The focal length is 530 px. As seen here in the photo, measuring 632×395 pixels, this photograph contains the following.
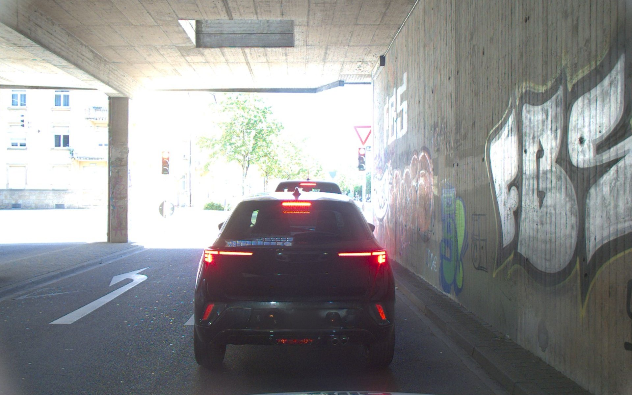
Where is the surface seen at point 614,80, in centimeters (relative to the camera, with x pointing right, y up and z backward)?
(209, 77, -379)

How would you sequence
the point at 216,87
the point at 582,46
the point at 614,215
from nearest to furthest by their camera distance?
the point at 614,215
the point at 582,46
the point at 216,87

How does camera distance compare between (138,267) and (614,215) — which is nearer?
(614,215)

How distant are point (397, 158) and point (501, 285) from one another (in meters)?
6.46

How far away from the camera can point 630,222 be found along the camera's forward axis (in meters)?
3.58

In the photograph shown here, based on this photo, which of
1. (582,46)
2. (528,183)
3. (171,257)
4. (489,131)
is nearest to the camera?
(582,46)

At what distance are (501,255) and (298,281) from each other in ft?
9.00

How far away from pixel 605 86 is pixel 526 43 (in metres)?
1.52

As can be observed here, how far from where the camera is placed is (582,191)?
4230 millimetres

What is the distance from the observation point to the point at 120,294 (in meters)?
8.11

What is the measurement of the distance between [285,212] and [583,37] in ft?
9.12

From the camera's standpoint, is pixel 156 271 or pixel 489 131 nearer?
pixel 489 131

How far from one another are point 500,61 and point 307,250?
323cm

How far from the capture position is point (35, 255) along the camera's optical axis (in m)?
12.9

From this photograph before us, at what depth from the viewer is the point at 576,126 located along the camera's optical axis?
4290mm

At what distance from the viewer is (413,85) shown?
34.0 feet

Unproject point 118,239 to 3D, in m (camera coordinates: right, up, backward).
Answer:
(-5.82, -1.23, -15.27)

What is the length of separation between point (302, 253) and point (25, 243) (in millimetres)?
15503

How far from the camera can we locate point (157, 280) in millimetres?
9417

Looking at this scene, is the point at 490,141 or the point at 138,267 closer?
the point at 490,141

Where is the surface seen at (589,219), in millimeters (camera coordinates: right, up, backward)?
(2078, -183, -4118)

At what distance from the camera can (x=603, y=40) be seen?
13.0ft

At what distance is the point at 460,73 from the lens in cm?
729
